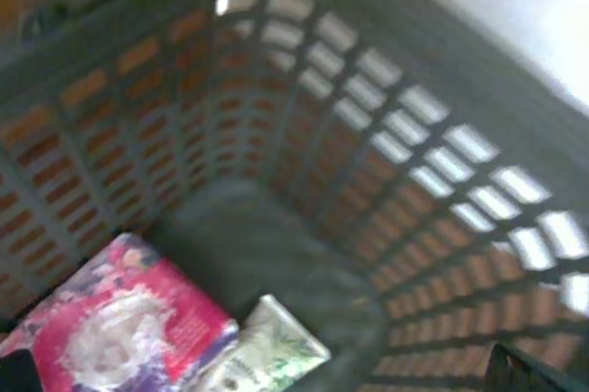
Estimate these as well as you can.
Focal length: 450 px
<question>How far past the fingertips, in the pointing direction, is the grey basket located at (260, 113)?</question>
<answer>282 millimeters</answer>
